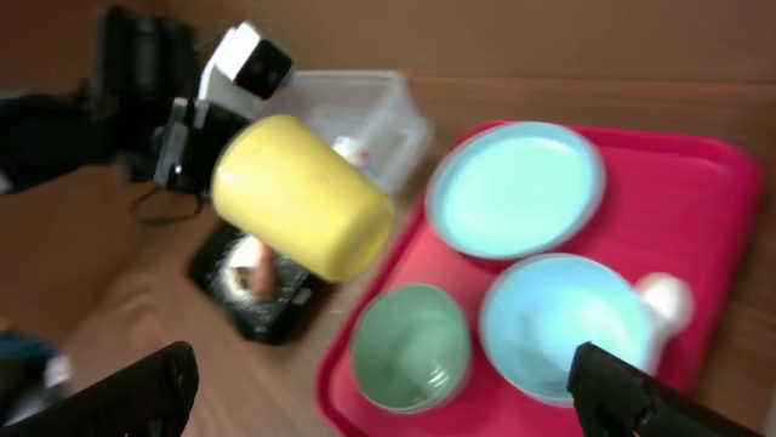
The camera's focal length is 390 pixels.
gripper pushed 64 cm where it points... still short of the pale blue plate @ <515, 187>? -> No
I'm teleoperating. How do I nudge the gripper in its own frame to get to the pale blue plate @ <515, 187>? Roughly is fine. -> 0.15 m to the right, then 0.09 m down, then 0.35 m forward
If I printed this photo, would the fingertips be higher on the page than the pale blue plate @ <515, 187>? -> No
